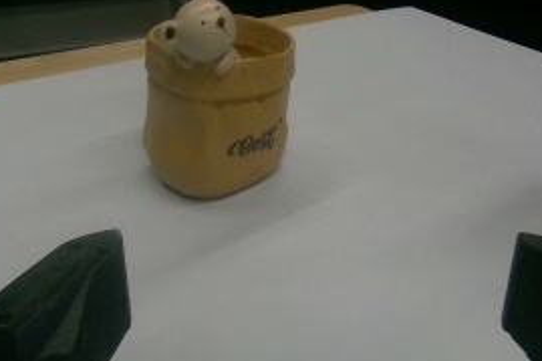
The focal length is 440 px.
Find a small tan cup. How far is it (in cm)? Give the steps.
Location: (216, 128)
Endpoints: (148, 105), (285, 108)
Apparent size = sqrt((285 - 148)^2 + (108 - 105)^2) = 137 px
Actual size ≈ 7.3 cm
Distance from the camera = focal length * actual size / apparent size = 440 * 7.3 / 137 = 23.4 cm
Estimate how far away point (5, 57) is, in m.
1.449
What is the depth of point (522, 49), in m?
0.511
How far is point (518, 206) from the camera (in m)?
0.271
